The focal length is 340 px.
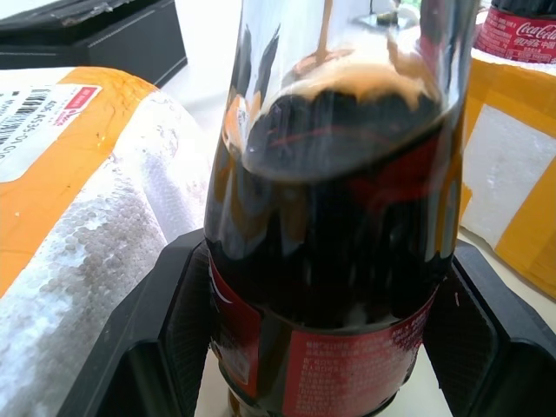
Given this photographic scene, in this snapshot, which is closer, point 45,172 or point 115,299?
point 115,299

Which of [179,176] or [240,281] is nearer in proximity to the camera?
[240,281]

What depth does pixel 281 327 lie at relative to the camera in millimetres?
61

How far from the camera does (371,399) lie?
2.77 inches

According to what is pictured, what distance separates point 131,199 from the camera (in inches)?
3.72

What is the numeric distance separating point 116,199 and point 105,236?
14mm

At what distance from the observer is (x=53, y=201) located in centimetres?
8.7

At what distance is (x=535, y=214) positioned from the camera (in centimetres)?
15.4

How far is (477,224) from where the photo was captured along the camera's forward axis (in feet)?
0.609

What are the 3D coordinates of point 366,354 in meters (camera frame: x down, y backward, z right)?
(0.027, -0.063, 0.016)

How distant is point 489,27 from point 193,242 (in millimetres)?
178

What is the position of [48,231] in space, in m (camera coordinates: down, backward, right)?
(0.005, -0.079, -0.053)

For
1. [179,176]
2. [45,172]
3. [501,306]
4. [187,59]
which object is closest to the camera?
[501,306]

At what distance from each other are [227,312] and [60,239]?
0.042 metres

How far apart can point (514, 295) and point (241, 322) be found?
5.3 cm

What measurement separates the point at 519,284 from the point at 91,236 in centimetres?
19.8

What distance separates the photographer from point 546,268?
0.530ft

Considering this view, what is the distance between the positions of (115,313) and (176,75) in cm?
39.9

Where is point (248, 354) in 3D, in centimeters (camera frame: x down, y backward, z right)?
(2.9, -6.9, -0.6)

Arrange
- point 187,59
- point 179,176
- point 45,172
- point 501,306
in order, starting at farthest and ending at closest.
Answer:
point 187,59
point 179,176
point 45,172
point 501,306

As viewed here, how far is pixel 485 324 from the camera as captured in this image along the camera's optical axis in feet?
0.200

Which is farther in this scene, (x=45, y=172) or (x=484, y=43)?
(x=484, y=43)

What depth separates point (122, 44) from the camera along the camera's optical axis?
31.0 centimetres
